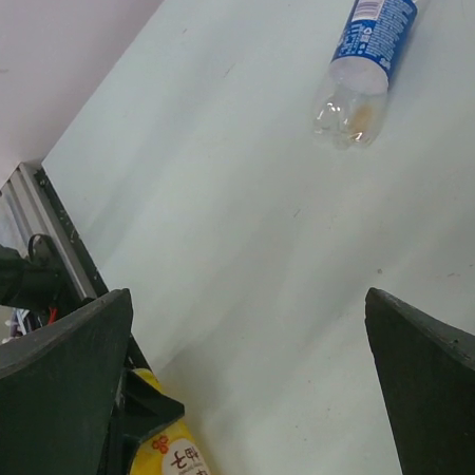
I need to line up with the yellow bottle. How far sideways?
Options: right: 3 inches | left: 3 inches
left: 3 inches
